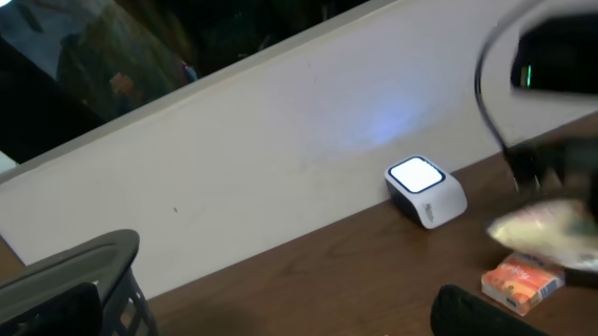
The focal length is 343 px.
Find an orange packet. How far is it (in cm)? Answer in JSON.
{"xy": [524, 283], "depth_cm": 39.6}
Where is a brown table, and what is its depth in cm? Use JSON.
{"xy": [325, 298], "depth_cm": 53.5}
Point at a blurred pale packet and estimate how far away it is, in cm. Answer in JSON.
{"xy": [545, 229], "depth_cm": 34.7}
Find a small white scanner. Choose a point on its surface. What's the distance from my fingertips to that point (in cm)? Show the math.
Where the fingertips would meet: at (260, 302), depth ≈ 9.5 cm
Small white scanner: at (427, 190), depth ≈ 56.4 cm
Forward = object depth - fingertip depth = 56.4 - 9.5 = 46.9 cm
Right of the fingertips ≈ 27.2 cm
Down from the fingertips ≈ -1.9 cm
Straight-line distance = √(forward² + right² + down²) = √(46.9² + 27.2² + (-1.9)²) = 54.2 cm
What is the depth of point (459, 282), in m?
0.46
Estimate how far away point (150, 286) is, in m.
0.74
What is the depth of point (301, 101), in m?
0.63
